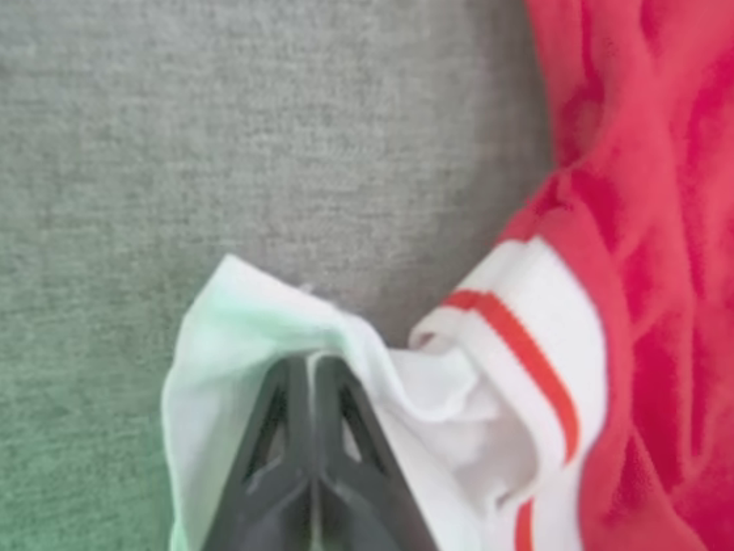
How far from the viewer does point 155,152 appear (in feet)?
0.340

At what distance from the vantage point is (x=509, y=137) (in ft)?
0.409

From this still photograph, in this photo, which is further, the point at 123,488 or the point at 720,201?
the point at 720,201

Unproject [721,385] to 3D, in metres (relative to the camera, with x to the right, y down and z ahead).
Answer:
(0.081, 0.025, 0.153)

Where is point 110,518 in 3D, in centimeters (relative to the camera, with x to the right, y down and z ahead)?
(-4.3, 4.1, 10.5)

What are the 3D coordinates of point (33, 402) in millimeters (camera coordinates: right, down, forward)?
(-53, 20, 99)

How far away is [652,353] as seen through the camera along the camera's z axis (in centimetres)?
14.6

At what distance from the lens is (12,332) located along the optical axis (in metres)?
0.098

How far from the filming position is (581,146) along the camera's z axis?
13.4 centimetres

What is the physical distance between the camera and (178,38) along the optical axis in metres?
0.105

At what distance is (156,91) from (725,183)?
0.124m

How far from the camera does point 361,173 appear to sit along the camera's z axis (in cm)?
11.5

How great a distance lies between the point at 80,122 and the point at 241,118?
0.026m

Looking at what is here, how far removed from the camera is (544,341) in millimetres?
118

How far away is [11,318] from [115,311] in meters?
0.016

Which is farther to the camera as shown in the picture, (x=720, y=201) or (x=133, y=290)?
(x=720, y=201)

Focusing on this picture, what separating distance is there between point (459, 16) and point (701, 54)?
6.1 cm

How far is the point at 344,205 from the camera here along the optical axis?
4.49 inches

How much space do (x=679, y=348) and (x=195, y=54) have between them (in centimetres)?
11.7

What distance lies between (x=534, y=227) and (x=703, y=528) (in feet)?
0.289
